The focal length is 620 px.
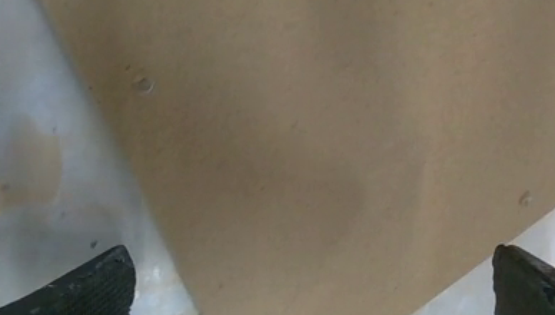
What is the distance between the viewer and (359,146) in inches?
6.89

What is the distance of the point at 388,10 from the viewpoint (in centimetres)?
16.8

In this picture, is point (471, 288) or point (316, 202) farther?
point (471, 288)

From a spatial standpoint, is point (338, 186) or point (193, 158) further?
point (338, 186)

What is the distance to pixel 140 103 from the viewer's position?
0.143 m

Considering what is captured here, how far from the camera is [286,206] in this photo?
0.553 feet

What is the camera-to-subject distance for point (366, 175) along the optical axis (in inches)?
7.05

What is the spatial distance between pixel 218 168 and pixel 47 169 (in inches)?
1.56

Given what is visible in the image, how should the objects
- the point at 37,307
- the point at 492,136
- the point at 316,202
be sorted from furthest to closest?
the point at 492,136 > the point at 316,202 > the point at 37,307

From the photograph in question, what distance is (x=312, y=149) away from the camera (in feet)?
0.550

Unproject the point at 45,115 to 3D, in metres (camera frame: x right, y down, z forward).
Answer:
(-0.050, -0.009, 0.135)

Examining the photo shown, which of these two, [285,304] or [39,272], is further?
[285,304]

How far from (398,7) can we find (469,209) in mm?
75

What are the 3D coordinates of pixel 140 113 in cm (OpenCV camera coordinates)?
(-3.1, -1.0, 14.4)

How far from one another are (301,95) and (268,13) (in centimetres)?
2.3

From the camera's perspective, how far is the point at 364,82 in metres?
0.170

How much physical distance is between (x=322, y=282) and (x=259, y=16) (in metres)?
0.080

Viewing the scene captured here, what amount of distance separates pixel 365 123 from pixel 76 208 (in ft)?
0.261

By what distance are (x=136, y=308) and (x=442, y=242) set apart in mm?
102

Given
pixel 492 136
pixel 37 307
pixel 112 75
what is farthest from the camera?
pixel 492 136

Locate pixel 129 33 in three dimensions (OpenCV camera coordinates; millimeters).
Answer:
(-32, -27, 138)

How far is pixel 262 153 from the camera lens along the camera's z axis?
0.161 m

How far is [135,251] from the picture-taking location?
154mm
